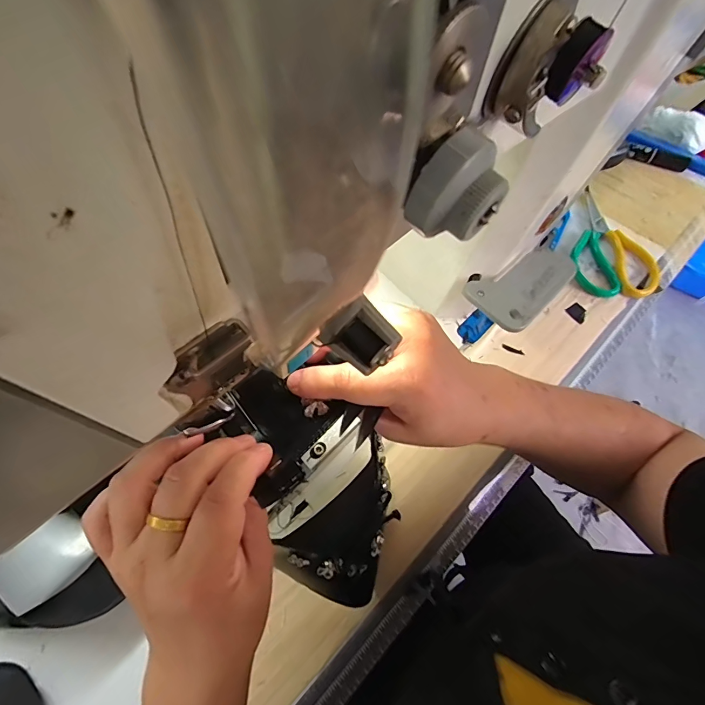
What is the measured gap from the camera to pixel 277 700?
33.1 centimetres

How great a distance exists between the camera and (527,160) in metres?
0.279

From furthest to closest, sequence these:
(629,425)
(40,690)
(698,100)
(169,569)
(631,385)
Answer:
1. (631,385)
2. (698,100)
3. (40,690)
4. (629,425)
5. (169,569)

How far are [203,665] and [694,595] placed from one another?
556 millimetres

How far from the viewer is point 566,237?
56.2 centimetres

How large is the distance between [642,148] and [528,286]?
393 mm

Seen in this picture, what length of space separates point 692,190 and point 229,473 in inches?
27.98

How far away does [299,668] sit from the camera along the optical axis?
0.344 metres

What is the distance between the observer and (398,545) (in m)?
0.381

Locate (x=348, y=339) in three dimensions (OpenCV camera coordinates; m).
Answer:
(-0.001, -0.004, 0.135)

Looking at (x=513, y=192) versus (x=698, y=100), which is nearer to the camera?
(x=513, y=192)

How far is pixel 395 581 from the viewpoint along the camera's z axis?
371mm

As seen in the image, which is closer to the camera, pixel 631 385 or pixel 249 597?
pixel 249 597

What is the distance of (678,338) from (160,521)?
1.592 m

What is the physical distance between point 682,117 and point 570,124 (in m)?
0.530

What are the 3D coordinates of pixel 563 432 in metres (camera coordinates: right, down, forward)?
(0.145, 0.055, 0.280)

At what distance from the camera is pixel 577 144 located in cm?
26.0

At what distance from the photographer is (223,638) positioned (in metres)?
0.191

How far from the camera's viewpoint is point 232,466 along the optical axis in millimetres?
199

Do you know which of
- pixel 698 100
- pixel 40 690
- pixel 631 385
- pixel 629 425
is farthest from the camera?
pixel 631 385

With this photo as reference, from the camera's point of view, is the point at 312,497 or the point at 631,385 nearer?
the point at 312,497

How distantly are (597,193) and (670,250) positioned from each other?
4.91 inches

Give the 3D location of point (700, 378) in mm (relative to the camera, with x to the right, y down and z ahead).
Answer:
(1060, 78, 1244)
